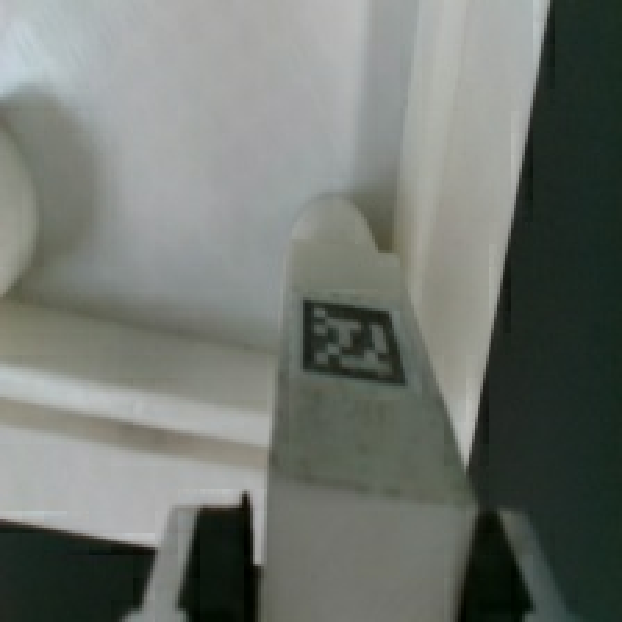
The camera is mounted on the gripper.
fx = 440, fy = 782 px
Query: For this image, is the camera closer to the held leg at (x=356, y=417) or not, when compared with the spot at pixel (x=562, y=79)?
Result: yes
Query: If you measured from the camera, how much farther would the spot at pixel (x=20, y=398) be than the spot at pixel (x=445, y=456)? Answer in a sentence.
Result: The extra depth of the spot at pixel (x=20, y=398) over the spot at pixel (x=445, y=456) is 62 mm.
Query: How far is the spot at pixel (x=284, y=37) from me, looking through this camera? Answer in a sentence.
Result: The spot at pixel (x=284, y=37) sits 132 mm from the camera.
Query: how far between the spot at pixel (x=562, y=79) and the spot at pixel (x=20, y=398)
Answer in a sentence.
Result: Between the spot at pixel (x=562, y=79) and the spot at pixel (x=20, y=398), the distance is 173 mm.
